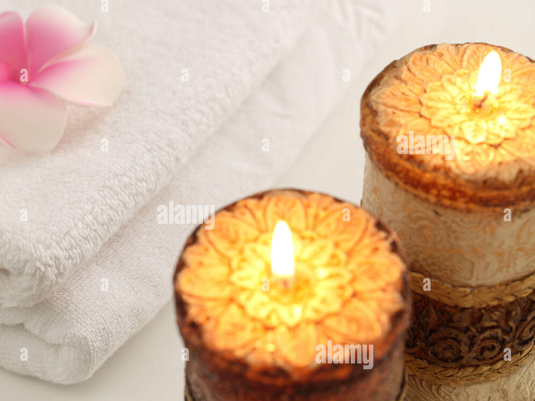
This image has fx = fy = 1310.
Taking depth into account, the pink and white flower at (28, 76) and the flower petal at (84, 77) are 2.1 cm apart.
The flower petal at (84, 77) lies at roughly 49.8 cm from the camera.
